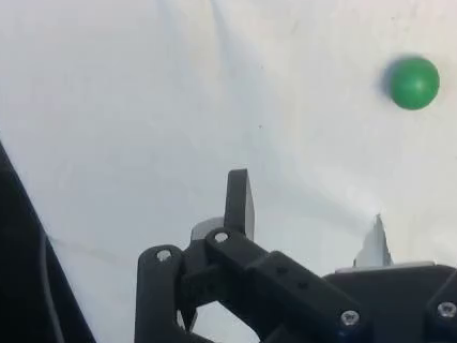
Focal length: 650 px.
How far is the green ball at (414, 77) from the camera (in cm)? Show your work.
True size ≈ 4.2 cm
Edges: (414, 57), (414, 108)
Size in pixels = 108 − 57 = 51 px
Distance = focal length × true size / size in pixels = 650 × 4.2 / 51 = 53.5 cm
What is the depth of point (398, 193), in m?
0.682
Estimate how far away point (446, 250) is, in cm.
74.1
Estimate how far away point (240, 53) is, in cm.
56.9
